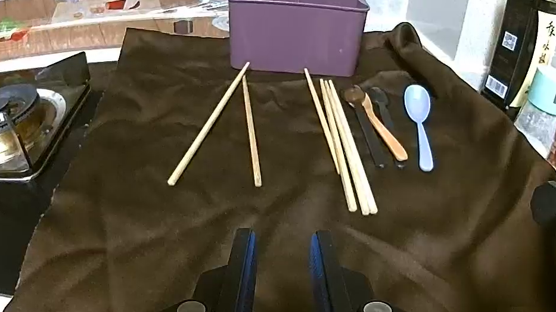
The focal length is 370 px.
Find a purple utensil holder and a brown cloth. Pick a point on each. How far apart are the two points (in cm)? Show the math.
Purple utensil holder: at (280, 27), depth ~ 46.8 cm
Brown cloth: at (452, 247), depth ~ 26.9 cm
Gap across the image ~ 27.7 cm
Depth gap = 46.8 - 26.9 = 19.9 cm
Distance = sqrt(gap across the image**2 + depth gap**2) = sqrt(27.7**2 + 19.9**2) = 34.1 cm
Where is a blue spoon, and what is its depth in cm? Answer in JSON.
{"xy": [416, 97], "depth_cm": 44.6}
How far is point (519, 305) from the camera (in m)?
0.216
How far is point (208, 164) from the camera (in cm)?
34.2
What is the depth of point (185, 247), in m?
0.260
